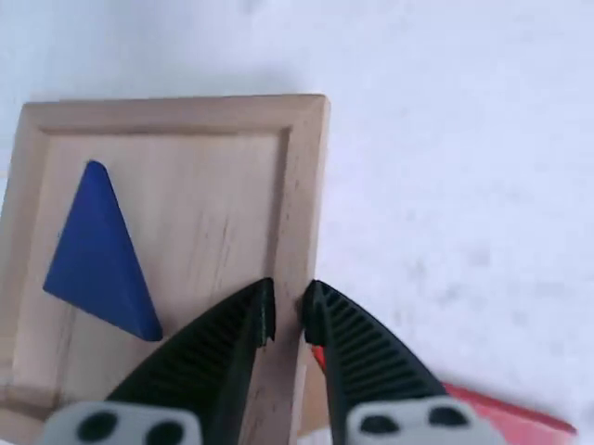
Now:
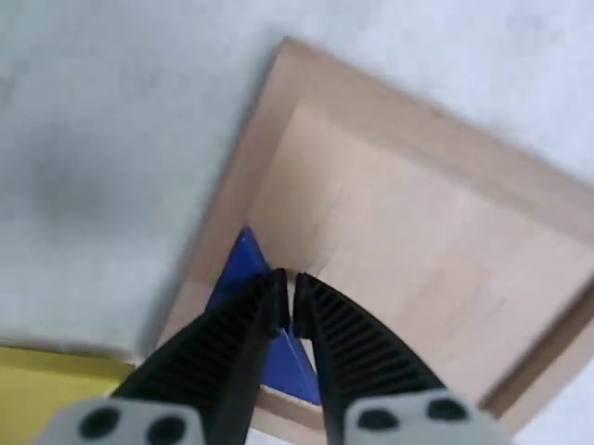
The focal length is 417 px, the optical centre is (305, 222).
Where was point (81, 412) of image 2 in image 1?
on the gripper
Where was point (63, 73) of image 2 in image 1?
out of view
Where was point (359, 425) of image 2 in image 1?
on the gripper
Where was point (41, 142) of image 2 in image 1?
out of view
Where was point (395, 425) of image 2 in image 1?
on the gripper
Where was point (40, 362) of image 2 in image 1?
out of view
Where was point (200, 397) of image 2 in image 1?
on the gripper
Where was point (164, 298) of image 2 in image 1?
out of view
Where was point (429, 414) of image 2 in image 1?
on the gripper
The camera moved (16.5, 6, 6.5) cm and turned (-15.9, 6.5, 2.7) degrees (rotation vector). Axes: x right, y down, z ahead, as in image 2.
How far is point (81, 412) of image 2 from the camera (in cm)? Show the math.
In image 1: it moves with the camera, so can't triangulate
Depth ≈ 7.4 cm
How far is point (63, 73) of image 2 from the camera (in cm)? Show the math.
In image 1: out of view, so can't triangulate
Depth ≈ 10.9 cm
